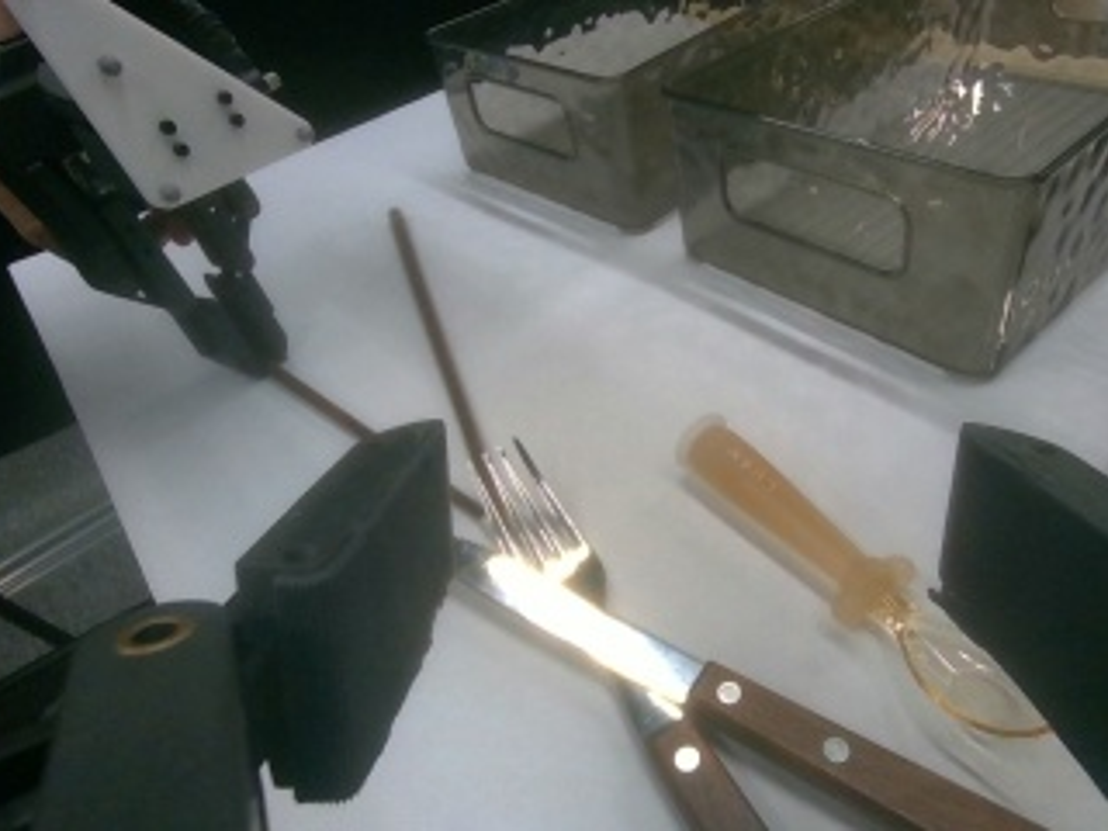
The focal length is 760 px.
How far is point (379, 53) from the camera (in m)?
1.172
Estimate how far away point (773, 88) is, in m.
0.342
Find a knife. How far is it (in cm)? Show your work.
Position in the image: (718, 697)
Opposite edges: (724, 730), (749, 681)
Size in the image = sqrt((749 - 724)**2 + (730 - 681)**2) = 55 px
Actual size ~ 1.3 cm
Depth = focal length * actual size / size in the image = 760 * 1.3 / 55 = 18.0 cm
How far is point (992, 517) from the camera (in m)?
0.090
